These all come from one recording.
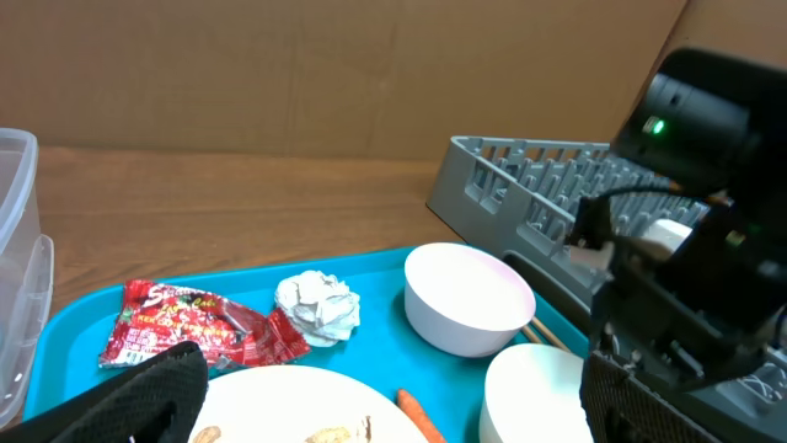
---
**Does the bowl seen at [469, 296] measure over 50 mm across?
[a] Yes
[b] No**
a

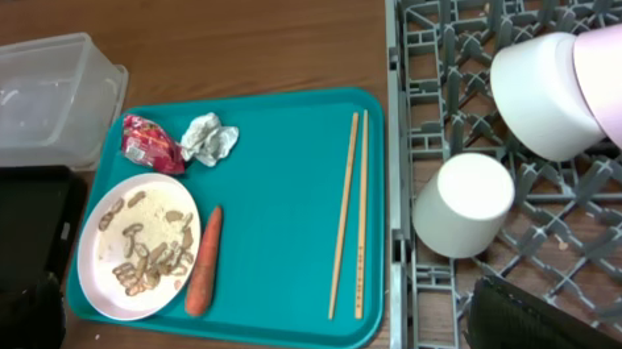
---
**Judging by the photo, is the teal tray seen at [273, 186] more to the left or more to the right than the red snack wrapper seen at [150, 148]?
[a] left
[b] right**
b

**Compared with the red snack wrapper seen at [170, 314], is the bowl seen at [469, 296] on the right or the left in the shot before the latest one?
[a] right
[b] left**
a

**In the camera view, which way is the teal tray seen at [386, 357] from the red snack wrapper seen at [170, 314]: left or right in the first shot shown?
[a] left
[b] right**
b

